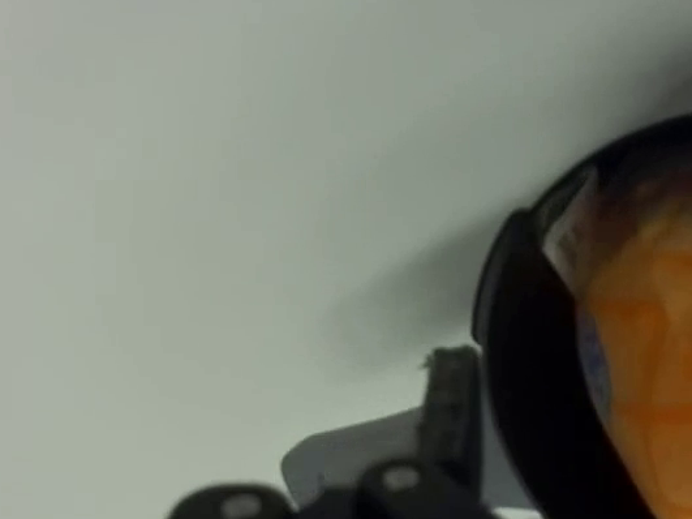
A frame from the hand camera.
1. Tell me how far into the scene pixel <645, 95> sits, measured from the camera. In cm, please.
23.3 cm
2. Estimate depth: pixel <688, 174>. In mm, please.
171 mm
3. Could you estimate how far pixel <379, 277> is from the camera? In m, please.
0.286 m
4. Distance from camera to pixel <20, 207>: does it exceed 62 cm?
No
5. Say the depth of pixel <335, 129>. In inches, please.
11.0 in
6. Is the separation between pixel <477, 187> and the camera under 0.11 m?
No
